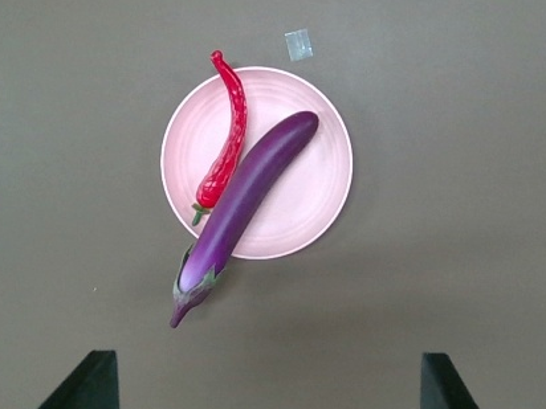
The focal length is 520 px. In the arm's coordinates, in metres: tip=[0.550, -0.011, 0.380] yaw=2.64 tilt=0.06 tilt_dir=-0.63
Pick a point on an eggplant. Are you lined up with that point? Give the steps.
Eggplant: pixel (282, 143)
Going straight down, the gripper lands at: (315, 201)
Gap right in the image ~ -0.031 m
Gap up in the image ~ 0.061 m
Image right, in the arm's axes = (cos(yaw), sin(yaw)) = (cos(2.64), sin(2.64)) = (-0.877, 0.481)
Image up, in the arm's axes = (-sin(yaw), cos(yaw)) = (-0.481, -0.877)
Move = gap right * image right + gap up * image up = -0.031 * (-0.877, 0.481) + 0.061 * (-0.481, -0.877) = (-0.002, -0.068) m
Target = tip + move = (0.550, -0.011) + (-0.002, -0.068) = (0.548, -0.079) m
Length of the move = sqrt((-0.002)**2 + (-0.068)**2) = 0.068 m
Lined up (within 0.02 m)? 0.068 >= 0.02, so no
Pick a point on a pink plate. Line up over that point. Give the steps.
Pink plate: pixel (301, 207)
Going straight down, the gripper lands at: (315, 201)
Gap right in the image ~ -0.016 m
Gap up in the image ~ -0.006 m
Image right, in the arm's axes = (cos(yaw), sin(yaw)) = (cos(2.64), sin(2.64)) = (-0.877, 0.481)
Image up, in the arm's axes = (-sin(yaw), cos(yaw)) = (-0.481, -0.877)
Move = gap right * image right + gap up * image up = -0.016 * (-0.877, 0.481) + (-0.006) * (-0.481, -0.877) = (0.017, -0.002) m
Target = tip + move = (0.550, -0.011) + (0.017, -0.002) = (0.567, -0.013) m
Length of the move = sqrt(0.017**2 + (-0.002)**2) = 0.017 m
Already lined up (within 0.02 m)? 0.017 < 0.02, so yes
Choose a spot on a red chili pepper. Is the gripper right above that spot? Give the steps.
Red chili pepper: pixel (210, 191)
Going straight down, the gripper lands at: (315, 201)
Gap right in the image ~ -0.108 m
Gap up in the image ~ 0.012 m
Image right, in the arm's axes = (cos(yaw), sin(yaw)) = (cos(2.64), sin(2.64)) = (-0.877, 0.481)
Image up, in the arm's axes = (-sin(yaw), cos(yaw)) = (-0.481, -0.877)
Move = gap right * image right + gap up * image up = -0.108 * (-0.877, 0.481) + 0.012 * (-0.481, -0.877) = (0.089, -0.062) m
Target = tip + move = (0.550, -0.011) + (0.089, -0.062) = (0.639, -0.073) m
Length of the move = sqrt(0.089**2 + (-0.062)**2) = 0.108 m
Lined up (within 0.02 m)? 0.108 >= 0.02, so no
